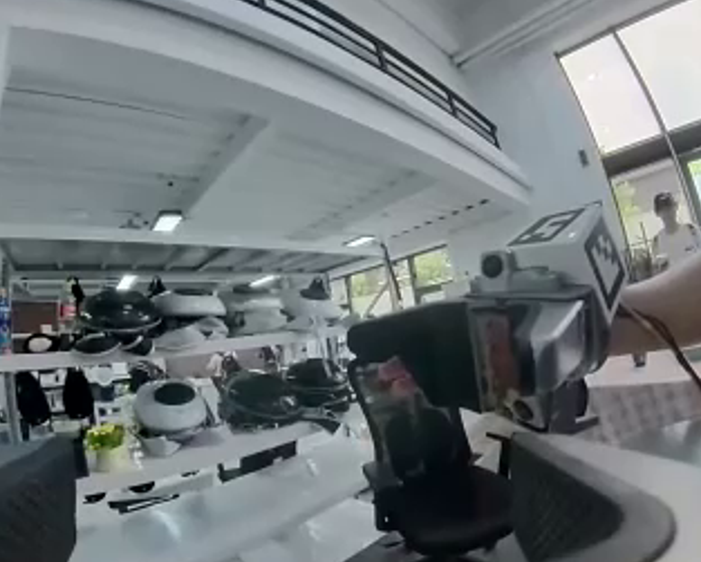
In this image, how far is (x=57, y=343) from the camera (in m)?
0.852

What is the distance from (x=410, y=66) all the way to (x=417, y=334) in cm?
354.2

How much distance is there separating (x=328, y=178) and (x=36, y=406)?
112.95 inches

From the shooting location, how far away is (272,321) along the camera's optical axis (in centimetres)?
145.6

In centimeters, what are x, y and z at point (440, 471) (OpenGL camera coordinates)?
(40.9, -83.5, -138.4)

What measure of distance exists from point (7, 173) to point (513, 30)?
5.727 meters

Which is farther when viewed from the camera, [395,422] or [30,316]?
[30,316]

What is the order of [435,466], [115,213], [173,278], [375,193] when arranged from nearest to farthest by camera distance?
[435,466] < [173,278] < [115,213] < [375,193]

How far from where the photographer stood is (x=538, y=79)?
398.3 cm

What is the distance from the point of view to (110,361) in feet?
3.025

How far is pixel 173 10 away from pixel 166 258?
1.176 m

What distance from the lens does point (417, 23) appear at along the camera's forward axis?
3.742 metres

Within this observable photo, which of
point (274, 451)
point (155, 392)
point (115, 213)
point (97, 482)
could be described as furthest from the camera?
point (115, 213)

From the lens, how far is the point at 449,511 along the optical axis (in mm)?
1058

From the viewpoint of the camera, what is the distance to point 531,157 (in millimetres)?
4147

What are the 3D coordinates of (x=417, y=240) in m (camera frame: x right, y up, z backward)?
(1.117, 0.663, -5.591)

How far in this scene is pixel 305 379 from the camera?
5.737 feet

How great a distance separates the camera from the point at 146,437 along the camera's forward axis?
3.509 ft

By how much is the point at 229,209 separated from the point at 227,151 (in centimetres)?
122.1

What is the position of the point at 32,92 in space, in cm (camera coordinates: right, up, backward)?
(-169.9, 104.5, -122.0)

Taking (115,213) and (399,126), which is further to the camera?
(115,213)

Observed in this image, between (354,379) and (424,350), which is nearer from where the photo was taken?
(424,350)

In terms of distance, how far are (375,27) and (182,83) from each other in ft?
8.972
